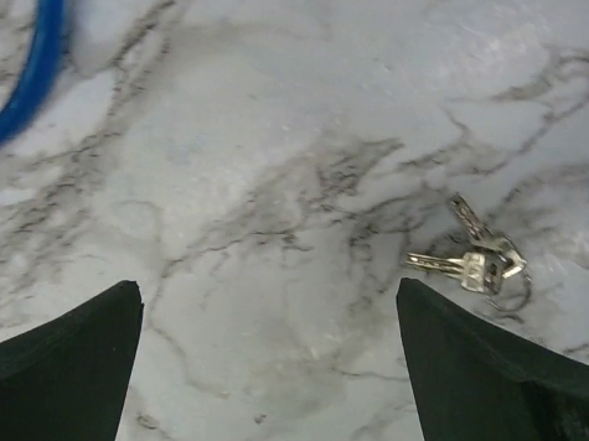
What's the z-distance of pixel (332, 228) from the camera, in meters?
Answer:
The depth is 0.224 m.
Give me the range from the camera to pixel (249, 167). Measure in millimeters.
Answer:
Somewhere near 231 mm.
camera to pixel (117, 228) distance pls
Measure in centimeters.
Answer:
Roughly 25.6 cm.
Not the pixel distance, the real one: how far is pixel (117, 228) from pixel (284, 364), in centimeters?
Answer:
Around 11.3 cm.
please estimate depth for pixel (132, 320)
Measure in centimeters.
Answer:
I'd estimate 13.9 cm.
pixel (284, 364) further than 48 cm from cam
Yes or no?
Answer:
no
